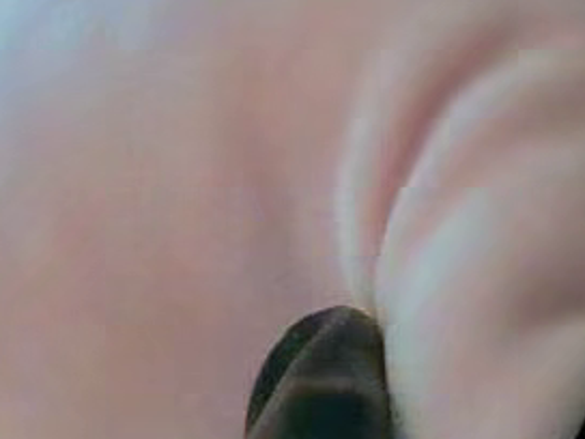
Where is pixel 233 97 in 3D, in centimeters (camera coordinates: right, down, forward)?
(-0.8, -1.6, 11.9)

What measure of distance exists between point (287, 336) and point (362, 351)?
17 millimetres

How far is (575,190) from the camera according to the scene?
0.084 m

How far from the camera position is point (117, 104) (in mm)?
127

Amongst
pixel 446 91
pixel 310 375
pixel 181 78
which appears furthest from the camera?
pixel 181 78

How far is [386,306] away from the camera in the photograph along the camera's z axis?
0.083 meters

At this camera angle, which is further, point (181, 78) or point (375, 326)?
point (181, 78)

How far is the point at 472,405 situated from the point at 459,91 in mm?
43

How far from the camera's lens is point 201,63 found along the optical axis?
0.123 m

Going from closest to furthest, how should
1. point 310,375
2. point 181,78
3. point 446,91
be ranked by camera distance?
point 310,375 → point 446,91 → point 181,78

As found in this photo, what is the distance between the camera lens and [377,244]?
9.6 centimetres

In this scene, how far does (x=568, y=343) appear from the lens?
74 millimetres

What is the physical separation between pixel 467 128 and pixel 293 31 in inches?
1.32

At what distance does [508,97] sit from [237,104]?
0.038m

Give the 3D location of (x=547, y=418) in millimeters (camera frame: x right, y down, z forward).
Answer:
(20, 16, 68)

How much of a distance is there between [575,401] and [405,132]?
0.136 feet

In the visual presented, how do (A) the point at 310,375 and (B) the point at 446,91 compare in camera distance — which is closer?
(A) the point at 310,375

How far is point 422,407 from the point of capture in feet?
0.233

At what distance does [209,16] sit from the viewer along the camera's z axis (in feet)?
0.412

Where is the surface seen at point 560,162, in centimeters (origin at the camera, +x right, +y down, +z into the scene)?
(2.7, -0.6, 8.7)

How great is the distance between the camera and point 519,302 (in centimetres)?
7.7

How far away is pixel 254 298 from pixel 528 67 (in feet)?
0.143
